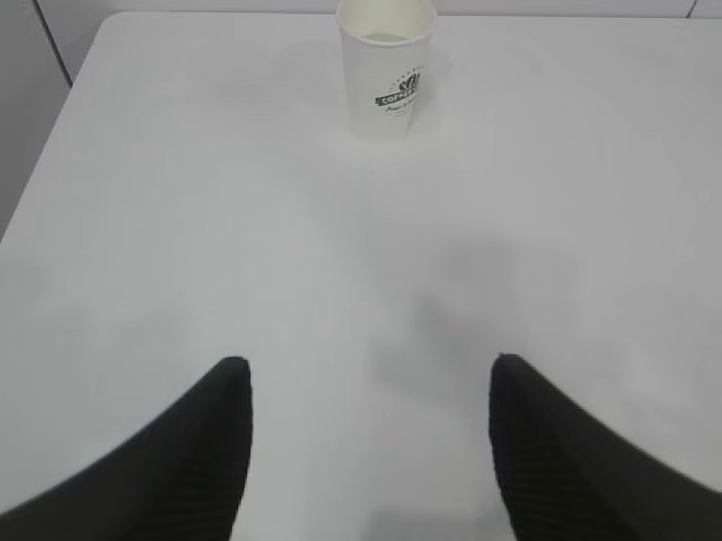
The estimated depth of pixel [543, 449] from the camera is 91 mm.
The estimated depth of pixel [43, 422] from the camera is 363 mm.
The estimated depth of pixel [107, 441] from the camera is 357 mm.
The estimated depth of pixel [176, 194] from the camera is 494 mm.
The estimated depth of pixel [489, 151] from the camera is 542 mm.
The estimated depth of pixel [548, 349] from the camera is 407 mm.
